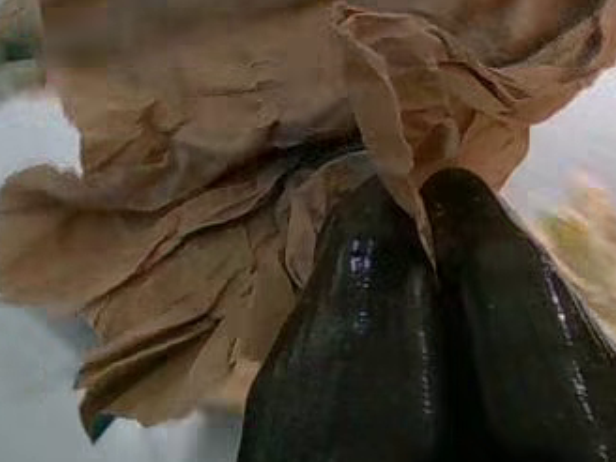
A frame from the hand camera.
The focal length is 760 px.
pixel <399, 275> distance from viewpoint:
7 centimetres
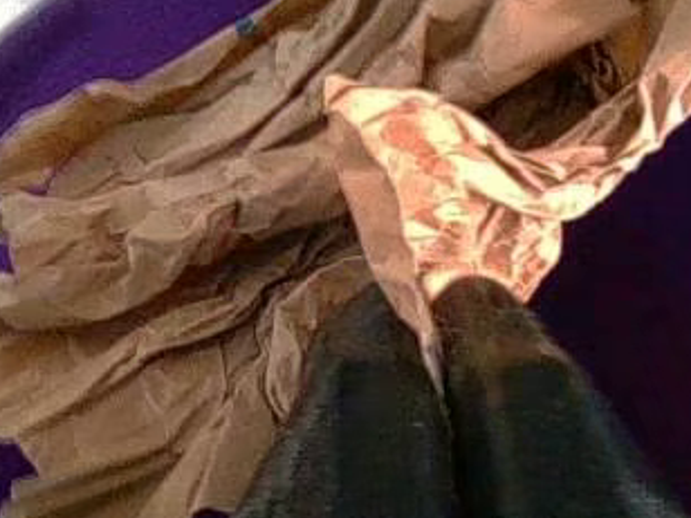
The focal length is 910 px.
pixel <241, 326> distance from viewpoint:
12 centimetres
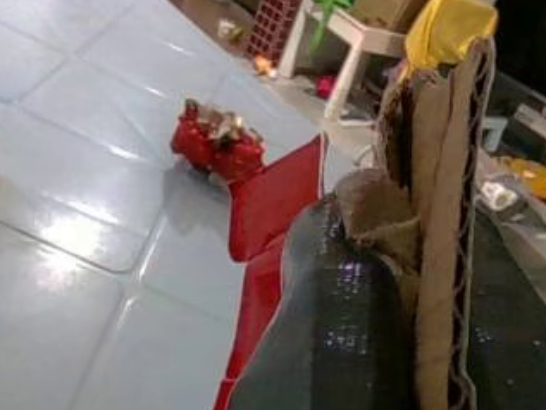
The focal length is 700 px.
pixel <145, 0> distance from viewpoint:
76 centimetres
